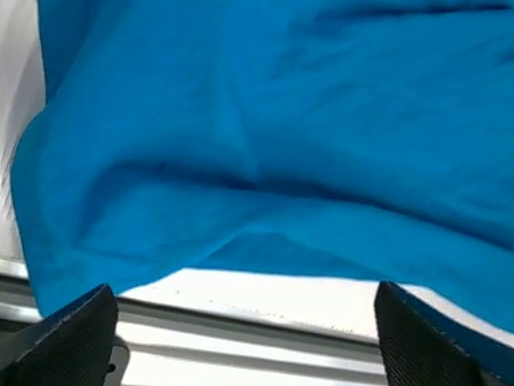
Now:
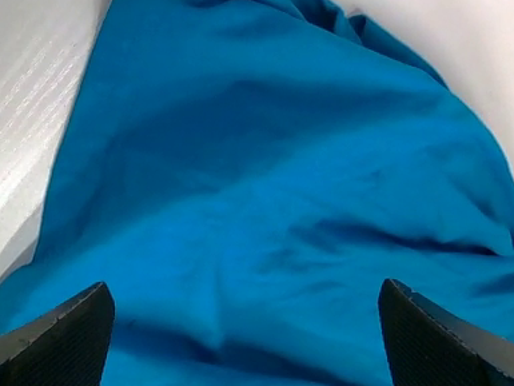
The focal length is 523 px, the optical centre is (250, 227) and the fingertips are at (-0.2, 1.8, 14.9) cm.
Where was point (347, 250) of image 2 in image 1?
[354, 32]
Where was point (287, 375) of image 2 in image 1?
[333, 203]
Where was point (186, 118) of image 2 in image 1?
out of view
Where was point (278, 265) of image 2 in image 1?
[289, 66]
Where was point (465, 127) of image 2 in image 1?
out of view
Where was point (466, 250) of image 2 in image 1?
[476, 8]
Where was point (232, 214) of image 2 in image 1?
[226, 0]
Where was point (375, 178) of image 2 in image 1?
out of view
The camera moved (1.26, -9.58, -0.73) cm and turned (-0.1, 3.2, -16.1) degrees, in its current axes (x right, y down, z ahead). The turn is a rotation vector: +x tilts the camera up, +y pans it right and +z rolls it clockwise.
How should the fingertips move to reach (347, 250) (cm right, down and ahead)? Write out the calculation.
In image 1: (354, 32)
Lens distortion: small
With the camera's turn undone = (354, 32) rotated by (0.1, -3.2, 16.1) degrees = (374, 65)
Shift in y = 65 - 250 = -185 px
Pixels from centre = 65 - 227 = -162 px
Depth = (focal length * move down - pixels from centre * move ahead) / shift = (523 * (-9.58) - (-162) * (-0.73)) / (-185) = (-5010.34 - 118.26) / (-185) = -5128.6 / (-185) = 27.7 cm
Right of the camera = (x - centre x) * depth / focal length = (347 - 250) * 27.7 / 523 = 5.1 cm
Down from the camera = (y - centre y) * depth / focal length = (250 - 227) * 27.7 / 523 = 1.2 cm
From the fingertips = (right, down, depth) - fingertips = (5.1, 1.2, 27.7) - (-0.2, 1.8, 14.9) = (5.3, -0.6, 12.8) cm
If I closed now, would that point be between the fingertips? no
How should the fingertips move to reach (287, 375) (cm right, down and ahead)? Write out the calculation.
In image 1: (333, 203)
Lens distortion: small
With the camera's turn undone = (333, 203) rotated by (0.1, -3.2, 16.1) degrees = (307, 222)
Shift in y = 222 - 375 = -153 px
Pixels from centre = 222 - 227 = -5 px
Depth = (focal length * move down - pixels from centre * move ahead) / shift = (523 * (-9.58) - (-5) * (-0.73)) / (-153) = (-5010.34 - 3.65) / (-153) = -5013.99 / (-153) = 32.8 cm
Right of the camera = (x - centre x) * depth / focal length = (287 - 250) * 32.8 / 523 = 2.3 cm
Down from the camera = (y - centre y) * depth / focal length = (375 - 227) * 32.8 / 523 = 9.3 cm
From the fingertips = (right, down, depth) - fingertips = (2.3, 9.3, 32.8) - (-0.2, 1.8, 14.9) = (2.5, 7.5, 17.9) cm
If I closed now, would that point be between the fingertips? no
